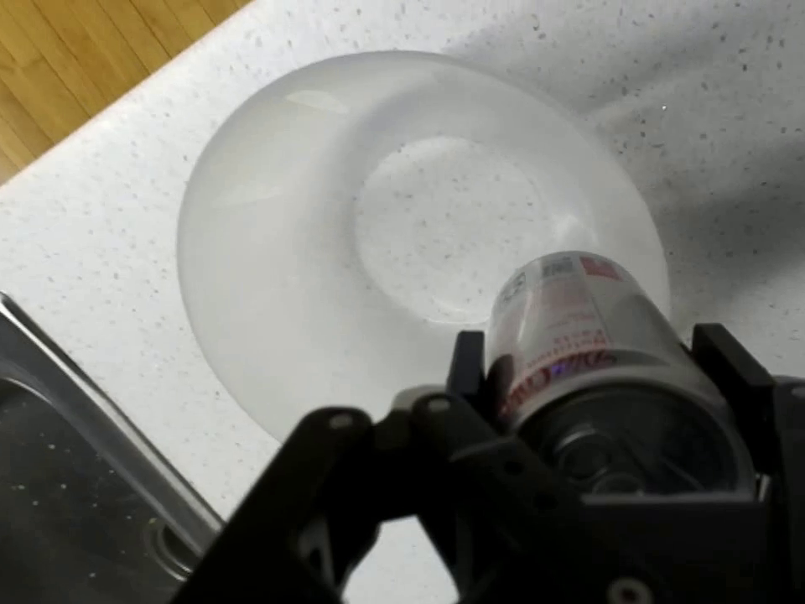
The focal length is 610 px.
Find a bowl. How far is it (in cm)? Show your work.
Location: (288, 252)
Edge pixels: (182, 298), (604, 147)
Apparent size = sqrt((604 - 182)^2 + (298 - 147)^2) = 448 px
Real size ≈ 19.5 cm
Depth = focal length * real size / apparent size = 610 * 19.5 / 448 = 26.6 cm
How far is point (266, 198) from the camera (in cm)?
26.2
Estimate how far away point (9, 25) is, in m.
1.20
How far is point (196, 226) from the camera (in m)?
0.24
